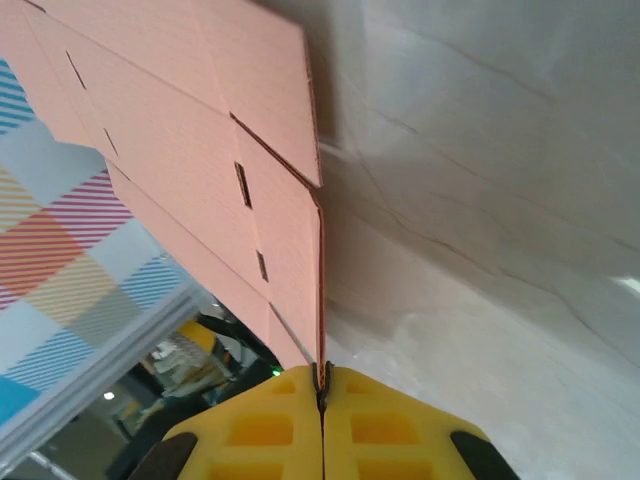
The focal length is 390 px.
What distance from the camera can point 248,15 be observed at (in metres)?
0.077

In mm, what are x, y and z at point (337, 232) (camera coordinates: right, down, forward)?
(6, -3, 115)

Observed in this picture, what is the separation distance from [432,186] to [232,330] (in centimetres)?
32.5

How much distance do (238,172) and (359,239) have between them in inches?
2.04

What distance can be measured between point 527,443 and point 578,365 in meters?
0.053

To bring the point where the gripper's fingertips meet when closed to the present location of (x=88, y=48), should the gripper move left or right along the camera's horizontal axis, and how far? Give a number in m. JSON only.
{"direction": "left", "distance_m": 0.102}

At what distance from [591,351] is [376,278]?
0.183ft

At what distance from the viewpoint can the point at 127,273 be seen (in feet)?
1.822

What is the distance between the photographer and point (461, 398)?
12.8 cm

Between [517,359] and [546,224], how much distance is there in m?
0.043

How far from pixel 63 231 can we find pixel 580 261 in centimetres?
51.7

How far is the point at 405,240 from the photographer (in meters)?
0.092

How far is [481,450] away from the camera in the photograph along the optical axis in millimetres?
57

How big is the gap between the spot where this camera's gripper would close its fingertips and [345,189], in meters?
0.048

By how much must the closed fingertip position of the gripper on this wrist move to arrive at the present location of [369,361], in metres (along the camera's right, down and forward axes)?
(0.023, 0.018, 0.081)

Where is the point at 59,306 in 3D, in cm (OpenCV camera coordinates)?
(-33.0, 8.4, 50.2)

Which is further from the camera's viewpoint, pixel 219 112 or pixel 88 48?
pixel 88 48

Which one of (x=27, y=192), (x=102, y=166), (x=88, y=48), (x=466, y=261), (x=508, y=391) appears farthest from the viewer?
(x=102, y=166)

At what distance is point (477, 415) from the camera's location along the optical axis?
12.7 centimetres

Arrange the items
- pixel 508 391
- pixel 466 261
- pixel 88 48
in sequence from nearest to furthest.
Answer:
pixel 466 261
pixel 508 391
pixel 88 48

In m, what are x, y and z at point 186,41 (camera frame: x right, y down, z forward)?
(-0.035, -0.055, 0.106)

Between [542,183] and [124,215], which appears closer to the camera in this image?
[542,183]

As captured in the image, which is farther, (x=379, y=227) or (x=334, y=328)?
(x=334, y=328)

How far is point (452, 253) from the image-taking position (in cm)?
8.2

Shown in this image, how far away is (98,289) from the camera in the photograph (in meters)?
0.533

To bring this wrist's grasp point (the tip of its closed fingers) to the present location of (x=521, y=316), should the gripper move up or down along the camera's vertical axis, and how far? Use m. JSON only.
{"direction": "up", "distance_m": 0.020}

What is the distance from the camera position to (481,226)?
0.071 m
